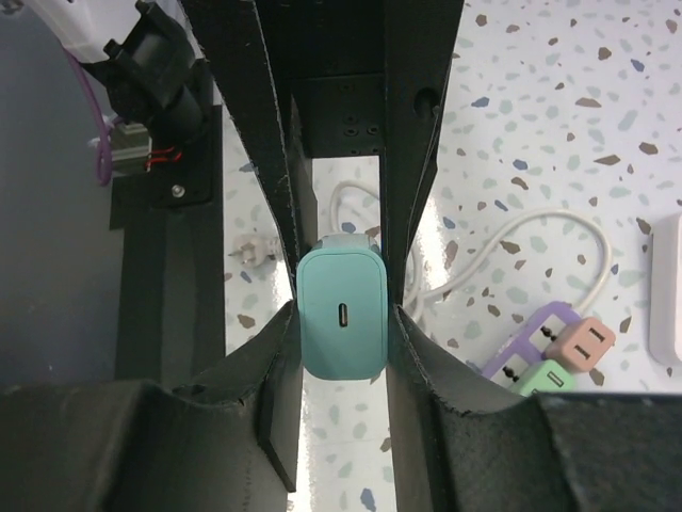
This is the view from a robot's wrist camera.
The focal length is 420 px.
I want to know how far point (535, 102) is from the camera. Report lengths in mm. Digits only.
469
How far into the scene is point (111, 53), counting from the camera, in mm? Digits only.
337
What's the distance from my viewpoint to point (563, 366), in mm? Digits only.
322
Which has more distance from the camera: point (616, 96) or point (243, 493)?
point (616, 96)
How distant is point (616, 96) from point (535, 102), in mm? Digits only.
88
